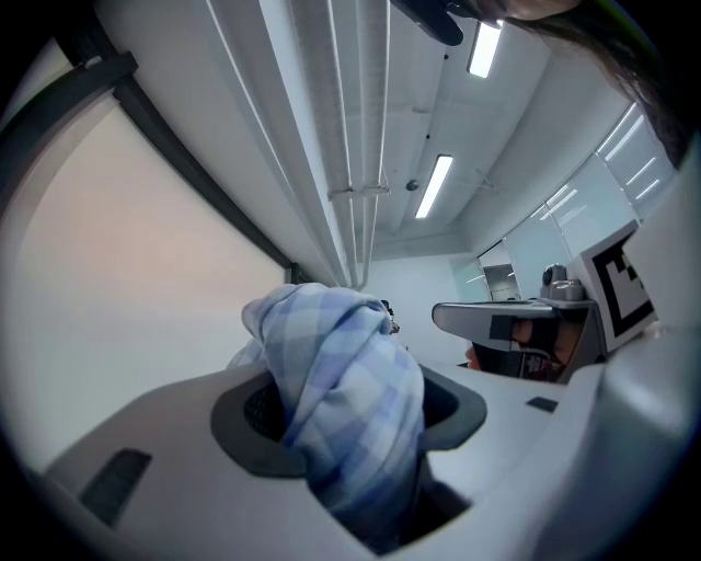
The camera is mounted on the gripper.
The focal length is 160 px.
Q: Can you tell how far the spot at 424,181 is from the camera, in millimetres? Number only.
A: 2527
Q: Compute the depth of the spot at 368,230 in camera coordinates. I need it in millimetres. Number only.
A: 1523
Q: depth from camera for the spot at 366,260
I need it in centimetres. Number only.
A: 221.6
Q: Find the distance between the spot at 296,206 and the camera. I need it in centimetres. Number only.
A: 92.8
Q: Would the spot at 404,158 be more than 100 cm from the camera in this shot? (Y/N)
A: Y
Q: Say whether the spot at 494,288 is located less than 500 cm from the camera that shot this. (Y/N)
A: Y
